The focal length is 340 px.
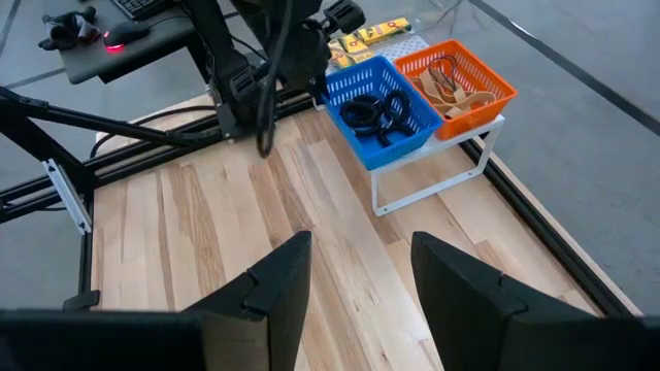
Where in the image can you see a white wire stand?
[433, 170]

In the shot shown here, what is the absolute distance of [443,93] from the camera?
0.528 m

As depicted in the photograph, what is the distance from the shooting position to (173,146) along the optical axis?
28.52 inches

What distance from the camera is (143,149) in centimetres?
73.8

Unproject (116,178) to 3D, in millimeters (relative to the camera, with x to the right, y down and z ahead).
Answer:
(-463, -20, 714)

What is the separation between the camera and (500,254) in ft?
1.734

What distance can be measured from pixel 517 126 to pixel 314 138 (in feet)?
4.952

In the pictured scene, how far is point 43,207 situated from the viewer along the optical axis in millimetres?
693

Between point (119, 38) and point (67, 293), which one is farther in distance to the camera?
point (119, 38)

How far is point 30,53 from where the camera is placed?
2.784m

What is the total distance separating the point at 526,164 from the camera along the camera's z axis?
1.648 meters

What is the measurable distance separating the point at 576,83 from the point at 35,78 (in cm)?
374.6

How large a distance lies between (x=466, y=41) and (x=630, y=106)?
1.002 meters

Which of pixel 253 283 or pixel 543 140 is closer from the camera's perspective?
pixel 253 283

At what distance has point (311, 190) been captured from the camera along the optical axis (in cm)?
64.2

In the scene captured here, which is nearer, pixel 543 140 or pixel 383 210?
pixel 383 210

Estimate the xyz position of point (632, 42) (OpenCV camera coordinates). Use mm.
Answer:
(1855, -897, 2049)

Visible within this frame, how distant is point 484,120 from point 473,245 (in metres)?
0.201
